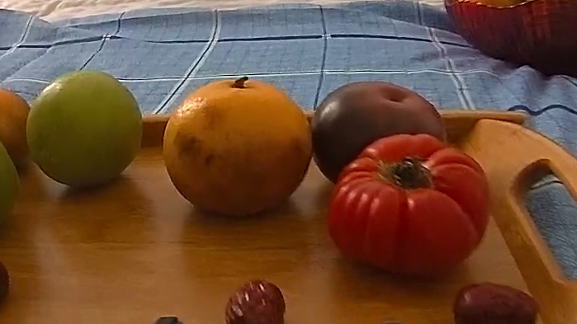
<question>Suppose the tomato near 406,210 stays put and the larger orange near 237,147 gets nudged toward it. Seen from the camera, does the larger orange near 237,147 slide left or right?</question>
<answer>Right</answer>
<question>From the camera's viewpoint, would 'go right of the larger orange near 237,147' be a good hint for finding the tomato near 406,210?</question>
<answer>Yes</answer>
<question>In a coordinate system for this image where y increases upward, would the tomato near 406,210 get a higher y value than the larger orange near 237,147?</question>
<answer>No</answer>
